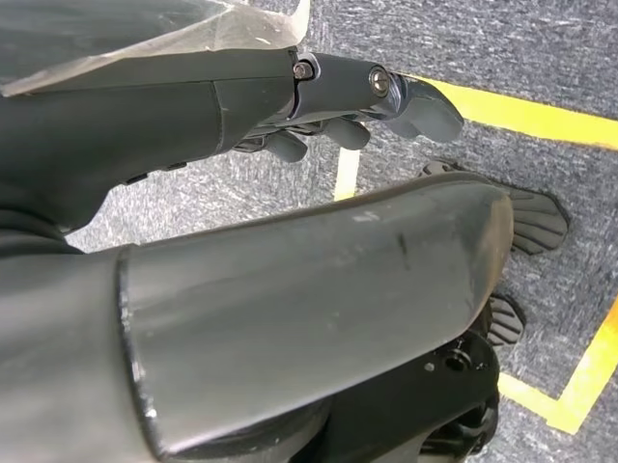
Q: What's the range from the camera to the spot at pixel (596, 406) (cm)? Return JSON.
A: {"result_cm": 56.6}
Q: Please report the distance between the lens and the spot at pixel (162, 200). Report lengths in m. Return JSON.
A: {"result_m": 1.201}
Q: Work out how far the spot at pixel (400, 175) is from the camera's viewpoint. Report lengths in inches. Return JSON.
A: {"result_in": 26.3}
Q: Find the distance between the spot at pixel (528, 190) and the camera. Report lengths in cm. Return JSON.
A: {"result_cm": 53.0}
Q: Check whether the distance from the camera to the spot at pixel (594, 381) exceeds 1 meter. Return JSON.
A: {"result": false}
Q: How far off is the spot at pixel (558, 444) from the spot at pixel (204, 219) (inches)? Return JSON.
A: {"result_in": 35.5}
